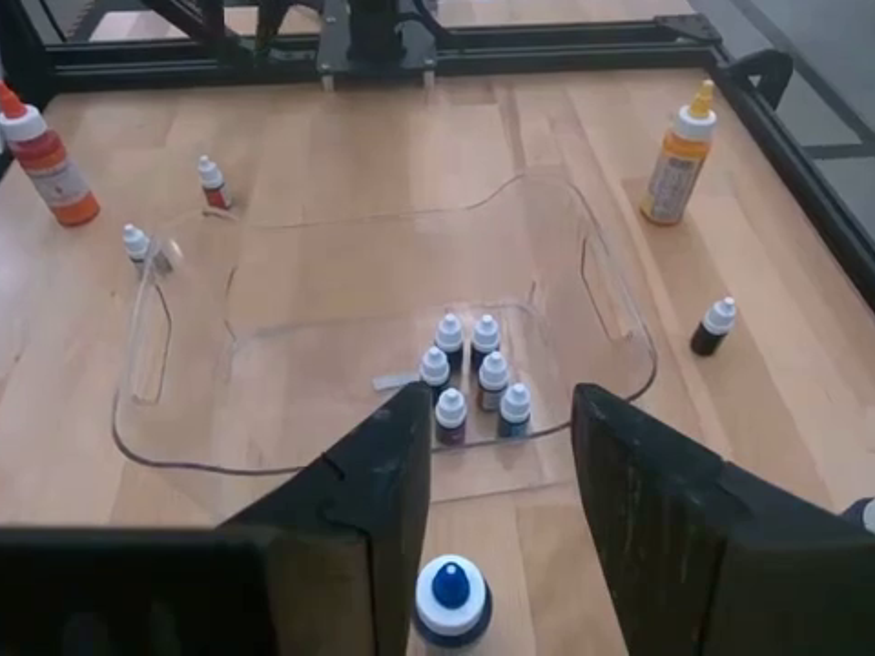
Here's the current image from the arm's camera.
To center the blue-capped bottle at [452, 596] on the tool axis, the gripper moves 0.8 cm left and 12.1 cm down.
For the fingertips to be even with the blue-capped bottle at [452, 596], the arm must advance 8.1 cm.
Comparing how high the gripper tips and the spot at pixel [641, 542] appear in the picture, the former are higher.
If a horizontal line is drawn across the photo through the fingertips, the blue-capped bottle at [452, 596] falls below it.
